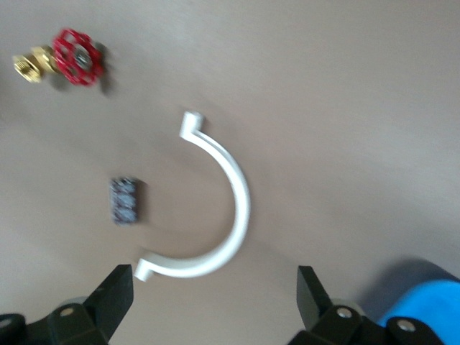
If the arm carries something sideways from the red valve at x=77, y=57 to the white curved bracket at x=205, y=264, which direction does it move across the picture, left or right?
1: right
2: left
1
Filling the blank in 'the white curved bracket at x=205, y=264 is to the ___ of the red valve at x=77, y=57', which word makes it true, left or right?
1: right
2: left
1
